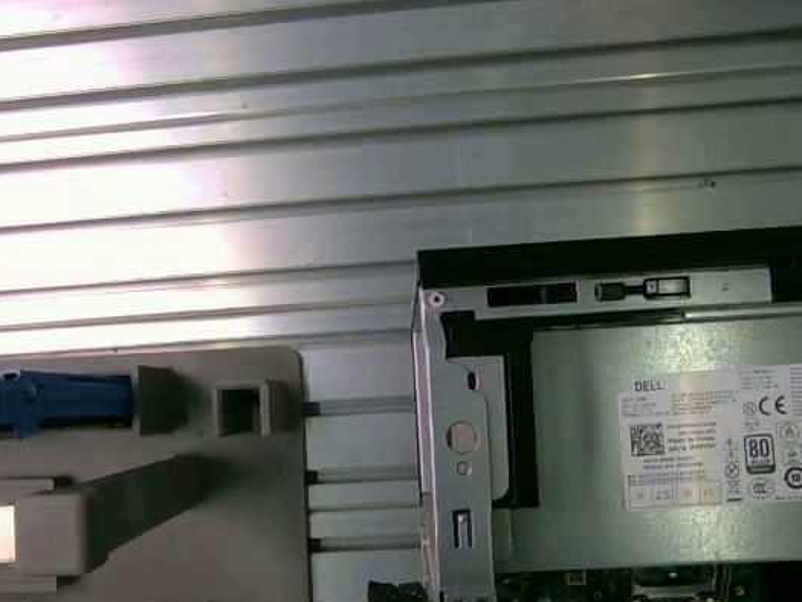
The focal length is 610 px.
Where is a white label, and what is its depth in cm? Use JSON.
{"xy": [737, 434], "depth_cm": 18.6}
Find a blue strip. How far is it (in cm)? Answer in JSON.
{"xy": [34, 402], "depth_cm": 23.5}
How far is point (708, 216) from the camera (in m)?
0.341
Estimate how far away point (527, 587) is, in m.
0.324
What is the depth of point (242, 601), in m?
0.349
